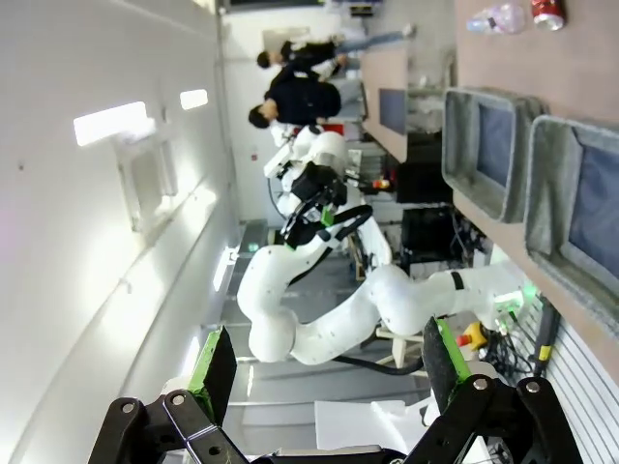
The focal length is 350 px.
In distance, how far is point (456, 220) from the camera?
9.162ft

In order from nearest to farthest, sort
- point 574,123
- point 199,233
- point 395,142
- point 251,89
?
point 574,123 < point 395,142 < point 199,233 < point 251,89

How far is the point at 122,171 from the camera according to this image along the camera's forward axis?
7.773 ft

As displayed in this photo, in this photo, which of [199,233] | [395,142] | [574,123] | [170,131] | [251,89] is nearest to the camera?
[574,123]

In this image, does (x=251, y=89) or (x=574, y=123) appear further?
(x=251, y=89)

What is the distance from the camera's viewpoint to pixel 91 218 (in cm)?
195.5

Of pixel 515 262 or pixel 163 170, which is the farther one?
pixel 163 170

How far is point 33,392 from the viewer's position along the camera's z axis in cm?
120.3

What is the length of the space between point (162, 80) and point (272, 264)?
319.2 centimetres

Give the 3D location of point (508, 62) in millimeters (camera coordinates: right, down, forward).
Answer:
(391, -349, 552)

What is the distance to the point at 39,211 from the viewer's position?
4.778 feet

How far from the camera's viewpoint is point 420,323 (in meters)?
0.78

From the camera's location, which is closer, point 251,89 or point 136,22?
point 136,22

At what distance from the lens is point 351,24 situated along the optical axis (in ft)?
17.46

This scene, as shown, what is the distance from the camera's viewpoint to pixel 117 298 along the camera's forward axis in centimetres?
216.2

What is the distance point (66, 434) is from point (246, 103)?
5.64 metres

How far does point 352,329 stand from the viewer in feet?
2.78

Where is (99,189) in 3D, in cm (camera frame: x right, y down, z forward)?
(-137.2, -34.0, 205.2)

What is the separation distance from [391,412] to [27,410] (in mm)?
1605

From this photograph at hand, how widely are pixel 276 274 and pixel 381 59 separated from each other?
5.774ft

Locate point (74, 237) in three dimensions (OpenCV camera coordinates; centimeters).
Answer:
(-135.2, -2.4, 176.4)

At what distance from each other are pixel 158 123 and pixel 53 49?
1594 millimetres

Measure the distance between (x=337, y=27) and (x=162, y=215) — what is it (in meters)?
4.54
